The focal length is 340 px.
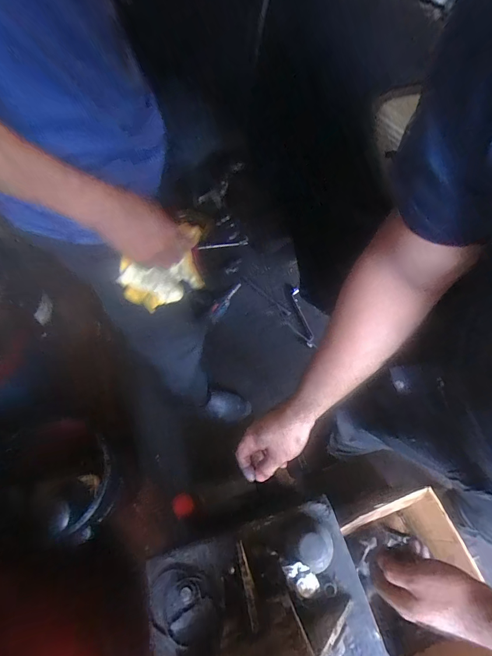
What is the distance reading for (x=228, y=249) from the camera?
4.692 ft

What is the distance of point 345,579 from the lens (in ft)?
1.745

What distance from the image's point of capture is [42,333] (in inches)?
49.98

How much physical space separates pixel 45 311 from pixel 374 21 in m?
1.244

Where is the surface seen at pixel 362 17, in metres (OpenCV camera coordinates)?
(0.165, -0.440, 0.475)

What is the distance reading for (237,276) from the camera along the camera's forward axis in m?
1.438

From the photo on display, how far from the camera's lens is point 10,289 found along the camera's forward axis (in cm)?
122.2

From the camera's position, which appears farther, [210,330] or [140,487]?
[210,330]

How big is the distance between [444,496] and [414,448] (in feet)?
2.297

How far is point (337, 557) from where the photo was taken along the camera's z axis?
544 millimetres

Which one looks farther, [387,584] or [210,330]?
[210,330]

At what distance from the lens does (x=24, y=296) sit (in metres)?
1.264

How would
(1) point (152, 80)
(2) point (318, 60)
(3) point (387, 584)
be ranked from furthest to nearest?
(2) point (318, 60), (3) point (387, 584), (1) point (152, 80)

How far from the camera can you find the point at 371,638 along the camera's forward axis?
507mm

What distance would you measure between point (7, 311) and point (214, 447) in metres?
0.858

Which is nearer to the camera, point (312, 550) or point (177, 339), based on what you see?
point (312, 550)

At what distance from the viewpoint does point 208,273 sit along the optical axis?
1406mm

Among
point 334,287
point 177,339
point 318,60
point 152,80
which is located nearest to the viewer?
point 152,80

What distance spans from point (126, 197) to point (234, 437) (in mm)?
904

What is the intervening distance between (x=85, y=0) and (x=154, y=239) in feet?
0.837

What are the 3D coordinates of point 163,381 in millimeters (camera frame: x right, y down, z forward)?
(-306, 198, 1247)

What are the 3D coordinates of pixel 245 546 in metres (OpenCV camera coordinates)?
(0.000, 0.357, 0.549)

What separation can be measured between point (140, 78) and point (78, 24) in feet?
0.344
